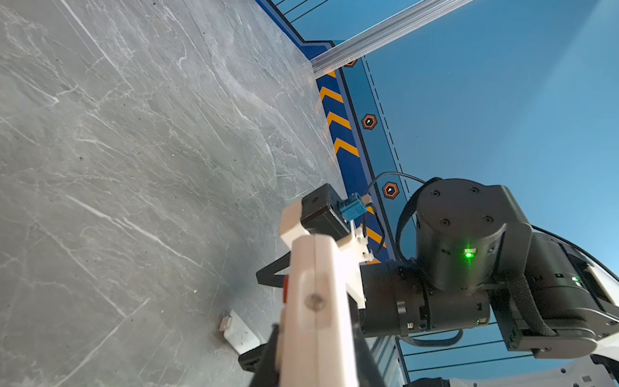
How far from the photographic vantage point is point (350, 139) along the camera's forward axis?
0.90 meters

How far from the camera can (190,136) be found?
0.33 metres

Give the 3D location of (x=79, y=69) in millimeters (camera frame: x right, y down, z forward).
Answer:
(-181, -92, 237)

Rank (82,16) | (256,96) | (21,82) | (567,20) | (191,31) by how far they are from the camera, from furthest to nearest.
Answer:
1. (567,20)
2. (256,96)
3. (191,31)
4. (82,16)
5. (21,82)

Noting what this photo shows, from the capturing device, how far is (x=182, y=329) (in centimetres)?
26.3

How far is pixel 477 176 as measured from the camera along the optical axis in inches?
29.58

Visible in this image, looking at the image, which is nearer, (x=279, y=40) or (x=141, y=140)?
(x=141, y=140)

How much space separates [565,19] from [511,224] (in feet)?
2.59

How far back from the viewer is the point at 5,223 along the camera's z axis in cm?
17.7

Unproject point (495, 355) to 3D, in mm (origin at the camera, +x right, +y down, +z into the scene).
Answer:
(431, 346, 725)

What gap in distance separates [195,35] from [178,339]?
33.3 centimetres

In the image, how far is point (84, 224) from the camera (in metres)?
0.21

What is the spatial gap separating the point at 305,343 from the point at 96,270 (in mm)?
206

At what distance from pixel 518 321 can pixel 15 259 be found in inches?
13.04

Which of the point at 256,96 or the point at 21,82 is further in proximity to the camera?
the point at 256,96

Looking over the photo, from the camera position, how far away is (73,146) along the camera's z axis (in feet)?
0.72

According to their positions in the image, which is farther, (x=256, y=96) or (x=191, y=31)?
(x=256, y=96)

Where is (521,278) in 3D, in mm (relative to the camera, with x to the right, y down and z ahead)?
(159, 59, 230)

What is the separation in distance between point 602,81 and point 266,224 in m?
0.80

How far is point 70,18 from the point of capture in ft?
0.79

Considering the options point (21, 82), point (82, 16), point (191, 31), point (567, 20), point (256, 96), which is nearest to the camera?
point (21, 82)

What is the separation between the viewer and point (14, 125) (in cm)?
19.1

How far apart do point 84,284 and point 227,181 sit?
182 millimetres
